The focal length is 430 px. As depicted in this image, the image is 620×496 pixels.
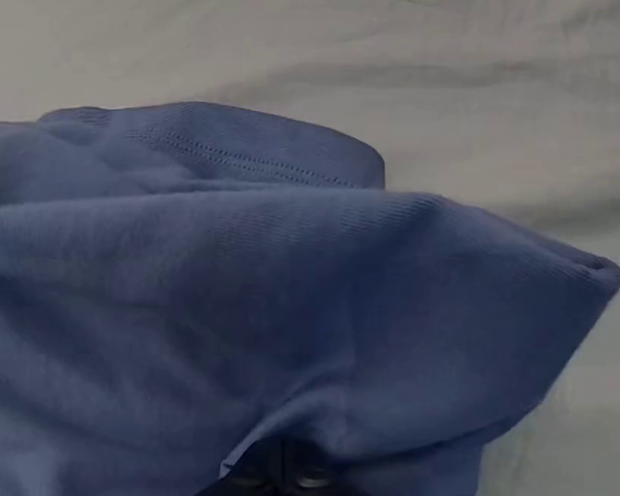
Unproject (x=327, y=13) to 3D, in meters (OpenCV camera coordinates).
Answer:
(0.009, -0.114, 0.190)

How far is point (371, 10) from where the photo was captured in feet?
0.611

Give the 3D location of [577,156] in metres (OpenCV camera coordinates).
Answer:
(0.101, -0.035, 0.140)

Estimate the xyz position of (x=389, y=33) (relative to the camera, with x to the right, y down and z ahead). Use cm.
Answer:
(3.6, -9.6, 17.8)

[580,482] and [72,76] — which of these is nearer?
[580,482]

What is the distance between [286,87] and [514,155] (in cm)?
9.6

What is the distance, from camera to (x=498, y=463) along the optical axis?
0.127m

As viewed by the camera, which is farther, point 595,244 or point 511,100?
point 511,100

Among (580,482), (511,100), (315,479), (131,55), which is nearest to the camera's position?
(315,479)

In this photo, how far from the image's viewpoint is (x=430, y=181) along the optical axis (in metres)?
0.147

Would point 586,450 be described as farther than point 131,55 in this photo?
No

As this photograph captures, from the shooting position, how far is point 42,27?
249 millimetres

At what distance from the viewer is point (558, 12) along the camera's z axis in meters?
0.168

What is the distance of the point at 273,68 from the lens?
7.13 inches

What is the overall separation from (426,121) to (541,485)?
0.455ft

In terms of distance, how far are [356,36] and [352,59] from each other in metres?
0.015

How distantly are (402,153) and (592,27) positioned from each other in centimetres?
12.5

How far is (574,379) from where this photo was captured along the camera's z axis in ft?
0.421

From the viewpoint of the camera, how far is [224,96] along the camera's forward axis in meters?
0.179

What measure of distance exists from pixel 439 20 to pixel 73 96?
193mm

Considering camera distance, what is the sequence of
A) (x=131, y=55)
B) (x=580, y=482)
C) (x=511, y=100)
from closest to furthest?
1. (x=580, y=482)
2. (x=511, y=100)
3. (x=131, y=55)

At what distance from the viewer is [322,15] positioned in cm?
19.0

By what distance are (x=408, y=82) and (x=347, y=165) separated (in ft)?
0.166
